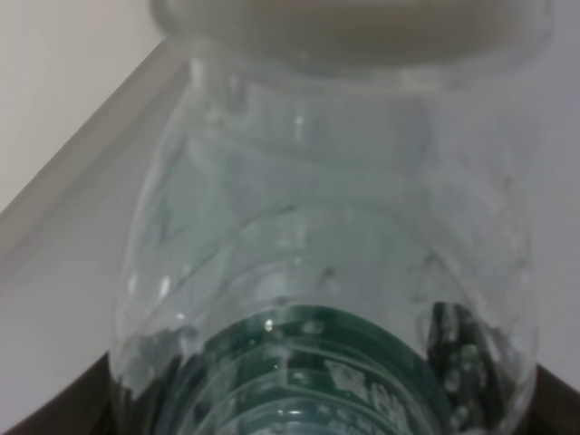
What's the distance between pixel (39, 237) and pixel (575, 23), in centimeters? Leave out the unit.
Answer:
26.6
Pixel (39, 237): less than 10 cm from camera? Answer yes or no.
Answer:
no
Estimate how far from the lens pixel (22, 130) is. [centimeters] Leave out the unit.
Answer:
23.9
How much more distant from the viewpoint is pixel (23, 62) than pixel (564, 402), in centimeters? Leave out the unit.
Answer:
12.2
Could you figure out which of pixel (575, 23) and pixel (555, 417) is farther away?
Answer:
pixel (575, 23)
How far is pixel (22, 130) located from pixel (48, 272), in centimeters? Leave out the unit.
Answer:
7.2
